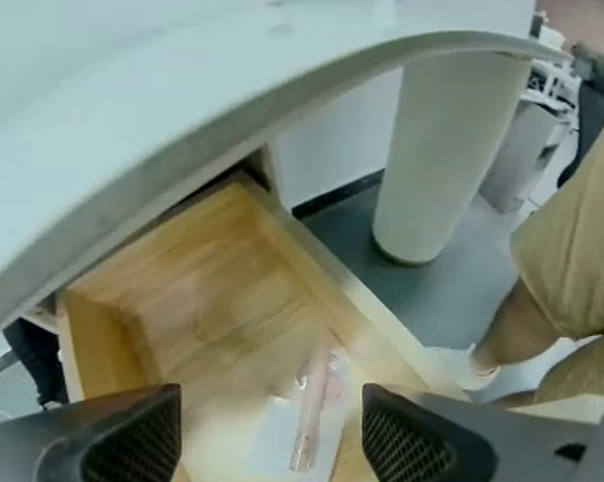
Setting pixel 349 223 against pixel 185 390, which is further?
pixel 349 223

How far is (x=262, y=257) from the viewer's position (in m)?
0.28

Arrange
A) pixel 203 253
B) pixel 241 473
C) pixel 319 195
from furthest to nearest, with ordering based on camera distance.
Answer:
pixel 319 195 > pixel 203 253 > pixel 241 473

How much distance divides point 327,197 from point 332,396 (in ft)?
2.82

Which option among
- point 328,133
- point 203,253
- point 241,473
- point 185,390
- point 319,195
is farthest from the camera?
point 319,195

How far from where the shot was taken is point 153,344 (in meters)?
0.23

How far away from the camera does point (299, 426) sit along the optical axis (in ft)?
0.61

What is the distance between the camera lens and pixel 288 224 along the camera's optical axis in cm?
19.2

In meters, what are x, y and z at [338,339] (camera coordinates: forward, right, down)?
(0.229, 0.038, 0.097)

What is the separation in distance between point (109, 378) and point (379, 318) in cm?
22.4

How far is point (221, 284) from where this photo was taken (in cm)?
26.2

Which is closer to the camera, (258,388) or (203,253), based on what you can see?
(258,388)

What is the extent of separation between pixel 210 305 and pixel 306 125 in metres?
0.64

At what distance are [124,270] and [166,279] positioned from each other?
2.12 inches

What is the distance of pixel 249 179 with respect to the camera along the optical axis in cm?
22.7

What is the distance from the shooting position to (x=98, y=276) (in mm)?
180

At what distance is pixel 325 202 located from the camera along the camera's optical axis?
101.8cm

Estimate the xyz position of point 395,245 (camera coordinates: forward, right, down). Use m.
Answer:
(0.860, 0.332, 0.014)

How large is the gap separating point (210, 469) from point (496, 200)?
5.966 ft

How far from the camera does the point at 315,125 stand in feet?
2.40

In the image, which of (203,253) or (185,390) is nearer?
(185,390)

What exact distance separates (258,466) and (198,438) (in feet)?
0.21

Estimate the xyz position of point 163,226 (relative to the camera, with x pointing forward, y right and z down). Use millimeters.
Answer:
(199, -124, -15)
